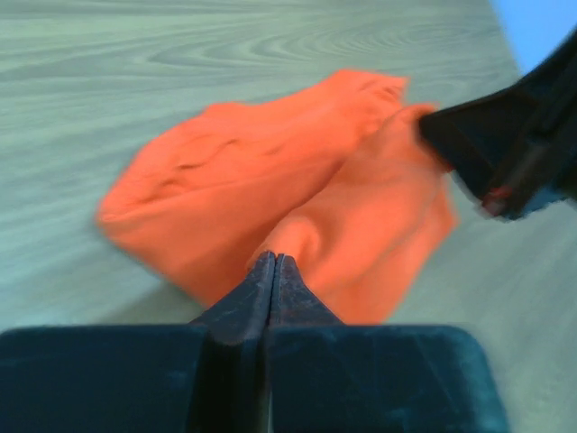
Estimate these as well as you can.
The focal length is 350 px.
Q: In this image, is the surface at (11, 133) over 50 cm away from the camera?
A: No.
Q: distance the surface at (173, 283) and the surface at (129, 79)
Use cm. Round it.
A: 15 cm.
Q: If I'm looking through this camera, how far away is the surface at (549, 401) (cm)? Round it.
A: 41 cm.
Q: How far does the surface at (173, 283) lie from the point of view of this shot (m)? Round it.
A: 0.23 m.
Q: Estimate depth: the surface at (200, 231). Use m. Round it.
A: 0.23 m.
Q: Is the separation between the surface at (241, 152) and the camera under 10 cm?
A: No.
